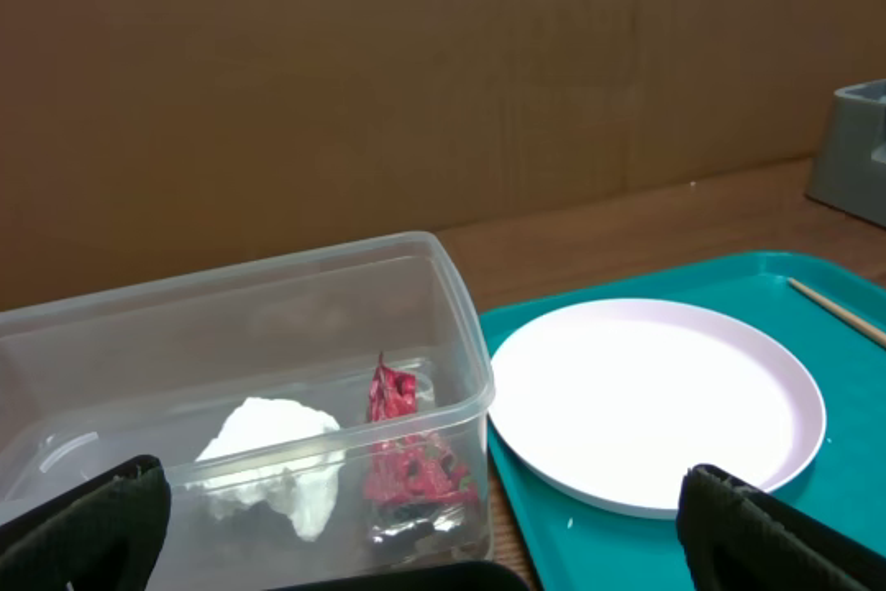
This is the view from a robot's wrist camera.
The teal tray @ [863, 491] within 40cm of the fingers' ends?

Yes.

sideways move needed to align with the plate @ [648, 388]? Answer in a sentence.

The TCP must translate sideways to align with the plate, by 14.2cm to the right.

Distance from the jaw tips to the plate along the approach axis? Answer in a sentence.

The approach depth from the fingertips to the plate is about 20.7cm.

